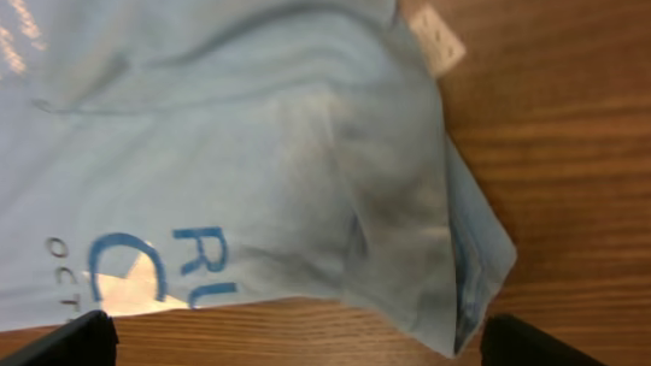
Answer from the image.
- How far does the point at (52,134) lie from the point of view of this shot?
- 218mm
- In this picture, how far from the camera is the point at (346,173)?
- 195mm
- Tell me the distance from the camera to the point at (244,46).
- 188mm
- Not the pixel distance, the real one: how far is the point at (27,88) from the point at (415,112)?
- 217mm
